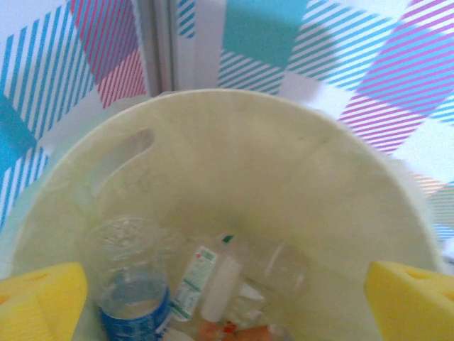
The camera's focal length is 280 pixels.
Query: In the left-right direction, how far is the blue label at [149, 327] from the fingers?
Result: Left 6.6 cm.
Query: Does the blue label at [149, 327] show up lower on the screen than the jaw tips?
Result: Yes.
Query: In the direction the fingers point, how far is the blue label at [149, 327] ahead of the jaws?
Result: Approx. 9.1 cm.
